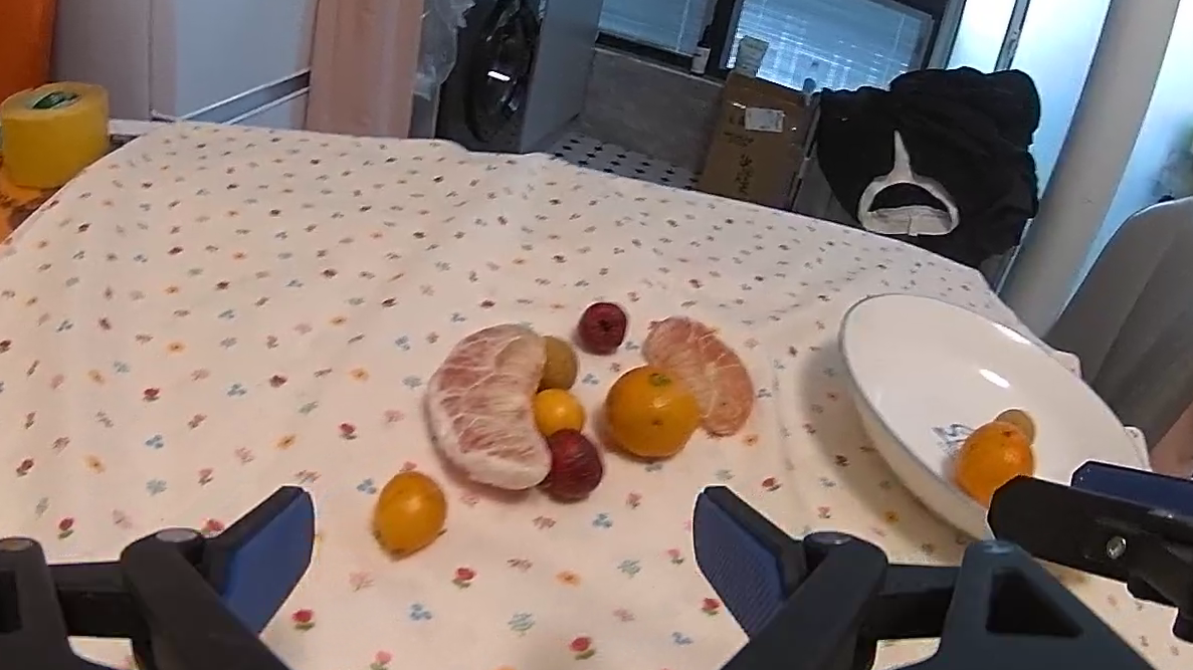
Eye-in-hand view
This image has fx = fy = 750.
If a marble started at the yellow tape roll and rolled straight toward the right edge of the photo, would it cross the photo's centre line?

yes

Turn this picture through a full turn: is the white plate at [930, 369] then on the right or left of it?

right

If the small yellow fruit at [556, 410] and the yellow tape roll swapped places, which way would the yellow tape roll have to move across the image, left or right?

right

